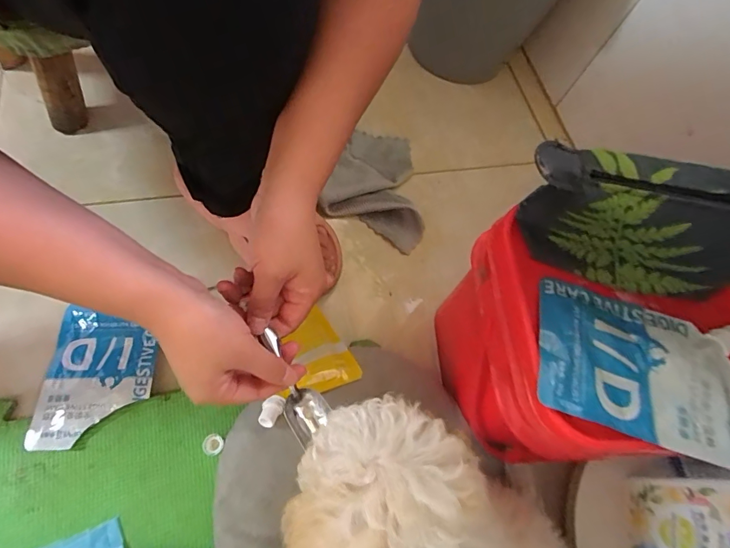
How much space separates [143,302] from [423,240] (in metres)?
0.407

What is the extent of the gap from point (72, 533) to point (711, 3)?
835 millimetres

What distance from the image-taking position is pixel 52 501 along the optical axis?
0.376m

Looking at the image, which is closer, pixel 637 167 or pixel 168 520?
pixel 637 167

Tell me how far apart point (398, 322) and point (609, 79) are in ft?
1.512

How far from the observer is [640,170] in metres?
0.291

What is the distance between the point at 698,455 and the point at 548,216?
0.615 feet

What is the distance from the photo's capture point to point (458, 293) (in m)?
0.454

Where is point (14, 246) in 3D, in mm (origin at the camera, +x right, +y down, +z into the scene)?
(-198, -15, 225)

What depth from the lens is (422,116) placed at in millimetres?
680

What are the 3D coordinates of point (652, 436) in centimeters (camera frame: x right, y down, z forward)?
(19.5, 11.1, 30.7)

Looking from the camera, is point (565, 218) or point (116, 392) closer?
point (565, 218)

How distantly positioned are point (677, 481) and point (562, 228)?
27.5 centimetres

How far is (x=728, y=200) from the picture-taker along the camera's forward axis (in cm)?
28.5

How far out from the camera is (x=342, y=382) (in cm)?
42.3

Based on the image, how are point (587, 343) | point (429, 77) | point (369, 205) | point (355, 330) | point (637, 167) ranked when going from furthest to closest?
1. point (429, 77)
2. point (369, 205)
3. point (355, 330)
4. point (587, 343)
5. point (637, 167)

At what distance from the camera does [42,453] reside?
38.7 cm

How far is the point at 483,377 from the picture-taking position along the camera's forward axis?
0.382 m

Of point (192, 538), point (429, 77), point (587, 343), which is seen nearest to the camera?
point (587, 343)

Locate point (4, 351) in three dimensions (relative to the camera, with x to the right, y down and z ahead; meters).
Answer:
(-0.387, 0.083, 0.426)

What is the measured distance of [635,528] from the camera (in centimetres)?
43.6

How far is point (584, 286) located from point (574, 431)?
12.2 cm

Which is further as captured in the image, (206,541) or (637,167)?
(206,541)
